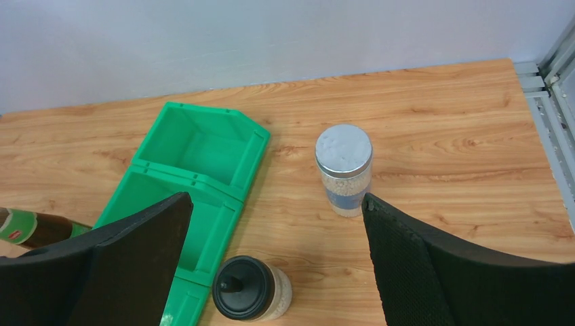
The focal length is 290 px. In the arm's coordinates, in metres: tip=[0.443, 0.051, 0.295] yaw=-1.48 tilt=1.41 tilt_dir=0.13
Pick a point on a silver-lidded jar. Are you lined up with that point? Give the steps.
Silver-lidded jar: at (344, 149)
Going straight down, the gripper lands at: (327, 282)
Gap right in the image ≈ 0.039 m
Gap up in the image ≈ 0.101 m
Image right, in the arm's axes = (cos(yaw), sin(yaw)) = (cos(-1.48), sin(-1.48)) = (0.091, -0.996)
Image up, in the arm's axes = (-sin(yaw), cos(yaw)) = (0.996, 0.091)
Move = gap right × image right + gap up × image up = 0.039 × (0.091, -0.996) + 0.101 × (0.996, 0.091) = (0.104, -0.030) m
Target = tip + move = (0.443, 0.051) + (0.104, -0.030) = (0.547, 0.021) m
Length of the move = √(0.104² + (-0.030)²) = 0.108 m
Lined up (within 0.02 m)? 0.108 ≥ 0.02, so no
